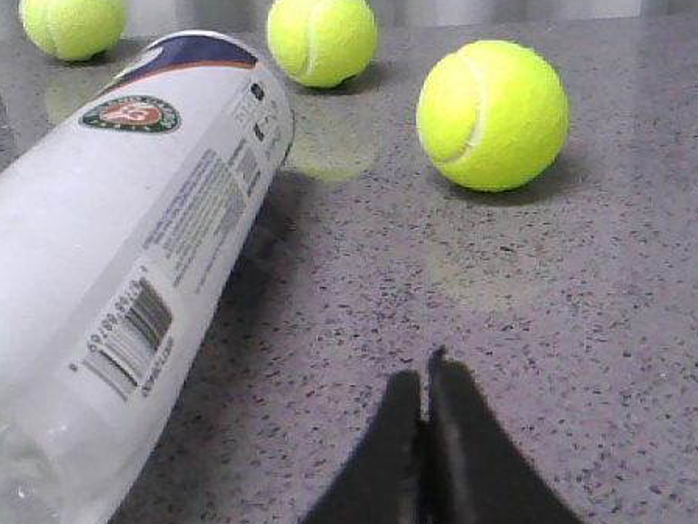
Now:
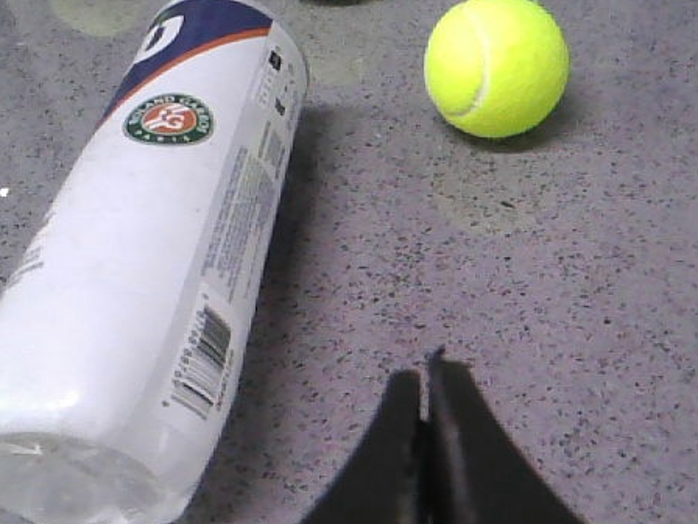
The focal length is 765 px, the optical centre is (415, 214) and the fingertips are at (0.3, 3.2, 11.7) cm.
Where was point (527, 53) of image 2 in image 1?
[524, 91]
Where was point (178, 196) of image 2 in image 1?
[128, 172]
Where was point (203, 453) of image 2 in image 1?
[119, 445]
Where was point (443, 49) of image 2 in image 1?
[436, 88]
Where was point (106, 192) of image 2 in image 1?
[45, 164]
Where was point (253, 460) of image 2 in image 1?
[190, 500]
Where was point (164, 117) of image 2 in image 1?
[125, 111]
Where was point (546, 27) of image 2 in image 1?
[543, 70]
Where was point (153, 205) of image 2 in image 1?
[97, 176]
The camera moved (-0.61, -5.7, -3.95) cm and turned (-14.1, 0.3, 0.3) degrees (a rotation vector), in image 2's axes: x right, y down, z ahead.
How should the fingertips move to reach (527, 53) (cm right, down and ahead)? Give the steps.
Same point in image 1: (524, 91)
Lens distortion: small
Without the rotation = (524, 91) rotated by (14.1, -0.3, -0.3) degrees = (527, -115)
Shift in y = -115 - 53 = -168 px
Pixels from centre = -115 - 214 = -329 px
Depth = (focal length * move down - pixels from centre * move ahead) / shift = (765 * (-5.7) - (-329) * (-3.95)) / (-168) = (-4360.5 - 1299.55) / (-168) = -5660.05 / (-168) = 33.7 cm
Right of the camera = (x - centre x) * depth / focal length = (527 - 415) * 33.7 / 765 = 4.9 cm
Down from the camera = (y - centre y) * depth / focal length = (53 - 214) * 33.7 / 765 = -7.1 cm
Offset = (right, down, depth) - fingertips = (4.9, -7.1, 33.7) - (0.3, 3.2, 11.7) = (4.6, -10.3, 22.0) cm
Would closing now pinch that exact spot? no
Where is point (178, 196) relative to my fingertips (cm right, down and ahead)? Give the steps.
Same point in image 1: (128, 172)
Lens distortion: small
Without the rotation = (128, 172) rotated by (14.1, -0.3, -0.3) degrees = (110, -22)
Shift in y = -22 - 196 = -218 px
Pixels from centre = -22 - 214 = -236 px
Depth = (focal length * move down - pixels from centre * move ahead) / shift = (765 * (-5.7) - (-236) * (-3.95)) / (-218) = (-4360.5 - 932.2) / (-218) = -5292.7 / (-218) = 24.3 cm
Right of the camera = (x - centre x) * depth / focal length = (178 - 415) * 24.3 / 765 = -7.5 cm
Down from the camera = (y - centre y) * depth / focal length = (196 - 214) * 24.3 / 765 = -0.6 cm
Offset = (right, down, depth) - fingertips = (-7.5, -0.6, 24.3) - (0.3, 3.2, 11.7) = (-7.8, -3.8, 12.6) cm
Would closing now pinch that exact spot? no
